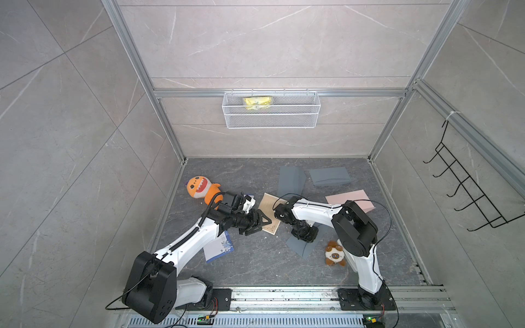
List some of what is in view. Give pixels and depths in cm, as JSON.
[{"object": "brown white bear plush", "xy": [335, 254], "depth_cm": 82.9}]
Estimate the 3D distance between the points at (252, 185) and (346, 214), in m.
0.611
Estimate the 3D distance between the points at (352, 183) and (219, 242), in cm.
77.0
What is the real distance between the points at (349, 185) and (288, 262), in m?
0.542
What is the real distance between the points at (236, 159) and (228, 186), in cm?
20.5
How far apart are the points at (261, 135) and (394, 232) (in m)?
0.828
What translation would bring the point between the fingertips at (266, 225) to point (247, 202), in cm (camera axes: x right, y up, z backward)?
-7.8, 9.5, 1.1
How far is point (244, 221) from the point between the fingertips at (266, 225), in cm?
12.5
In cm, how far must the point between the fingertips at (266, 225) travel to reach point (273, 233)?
13.7
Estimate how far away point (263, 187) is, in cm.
109.7
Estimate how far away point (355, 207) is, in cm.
55.7
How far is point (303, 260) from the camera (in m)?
0.850
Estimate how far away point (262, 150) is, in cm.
123.5
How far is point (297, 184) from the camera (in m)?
1.099
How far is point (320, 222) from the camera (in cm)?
61.8
